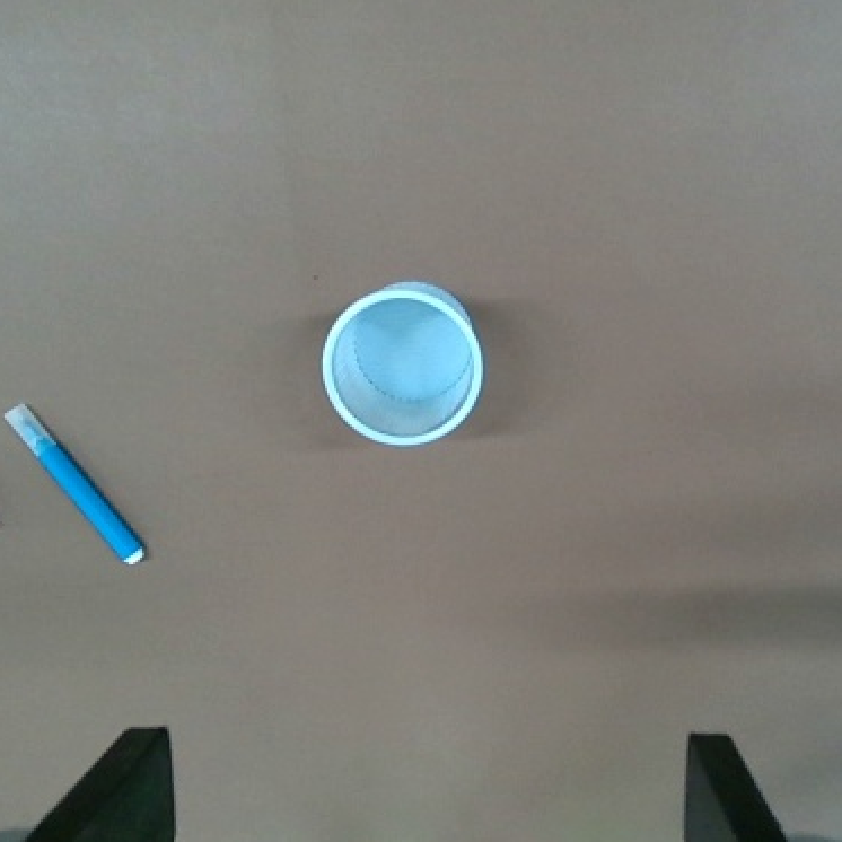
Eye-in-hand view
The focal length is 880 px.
1. hmm, the light blue cup... left of my hand or right? Answer in a sentence.
Aligning the TCP with the light blue cup requires a shift to the left.
2. Gripper-frame vertical error to the light blue cup? In cm, please. Answer in a sentence.
Looking through the wrist camera, the vertical separation between the gripper's forward line and the light blue cup is 6.0cm up.
3. Does the TCP fall short of the light blue cup after 80cm along its heading?
no
